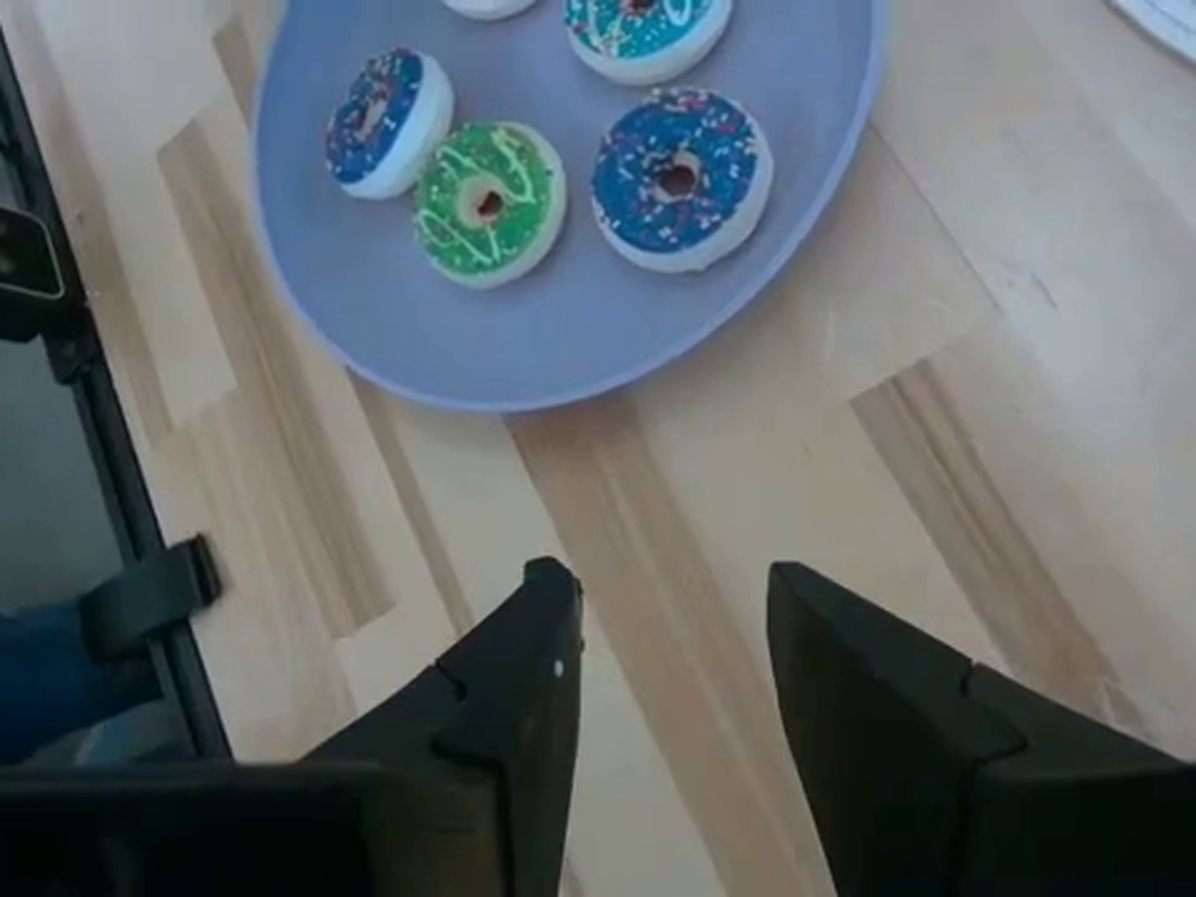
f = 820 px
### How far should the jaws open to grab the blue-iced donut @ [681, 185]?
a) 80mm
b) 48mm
b) 48mm

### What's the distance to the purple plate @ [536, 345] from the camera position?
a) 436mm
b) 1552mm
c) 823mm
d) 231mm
d) 231mm

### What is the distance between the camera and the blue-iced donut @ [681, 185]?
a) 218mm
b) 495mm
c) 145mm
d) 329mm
a) 218mm

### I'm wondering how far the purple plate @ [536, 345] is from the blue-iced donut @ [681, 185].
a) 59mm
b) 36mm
a) 59mm

